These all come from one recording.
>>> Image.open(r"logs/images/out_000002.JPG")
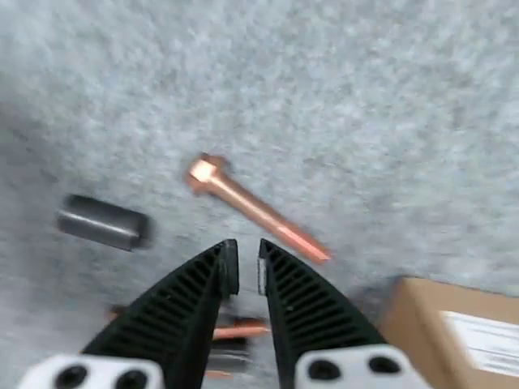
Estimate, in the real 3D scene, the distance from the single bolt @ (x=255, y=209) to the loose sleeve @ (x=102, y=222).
6.5 centimeters.
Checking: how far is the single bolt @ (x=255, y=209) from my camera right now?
15.3 centimeters.
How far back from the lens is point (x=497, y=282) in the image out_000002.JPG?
15.7 centimeters.
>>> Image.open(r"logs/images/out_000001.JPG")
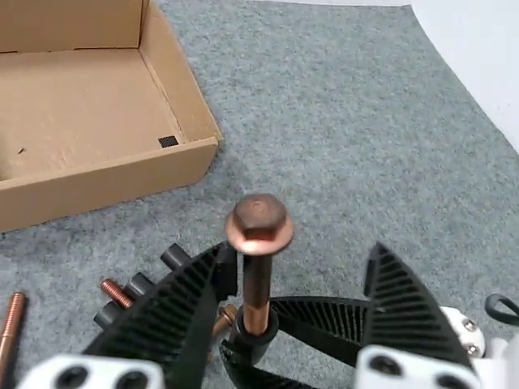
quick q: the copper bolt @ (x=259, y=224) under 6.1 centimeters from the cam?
No.
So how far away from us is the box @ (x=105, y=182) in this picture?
27.5 centimeters.
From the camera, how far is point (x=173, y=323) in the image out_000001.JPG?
9.2 centimeters.
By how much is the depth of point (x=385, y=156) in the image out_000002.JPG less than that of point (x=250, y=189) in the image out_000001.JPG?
24.4 centimeters.
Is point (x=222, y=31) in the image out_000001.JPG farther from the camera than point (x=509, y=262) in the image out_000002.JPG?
Yes.
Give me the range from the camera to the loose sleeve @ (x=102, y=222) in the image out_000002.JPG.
15.6 centimeters.
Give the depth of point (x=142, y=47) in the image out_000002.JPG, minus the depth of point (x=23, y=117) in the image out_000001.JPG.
-21.1 centimeters.
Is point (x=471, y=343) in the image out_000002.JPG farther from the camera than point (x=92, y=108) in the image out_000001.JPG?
No.
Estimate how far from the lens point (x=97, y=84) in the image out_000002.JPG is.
14.5 centimeters.
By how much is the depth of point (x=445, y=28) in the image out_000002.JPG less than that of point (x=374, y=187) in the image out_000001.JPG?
31.9 centimeters.
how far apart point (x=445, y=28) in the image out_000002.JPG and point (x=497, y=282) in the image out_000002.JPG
10.7 centimeters.
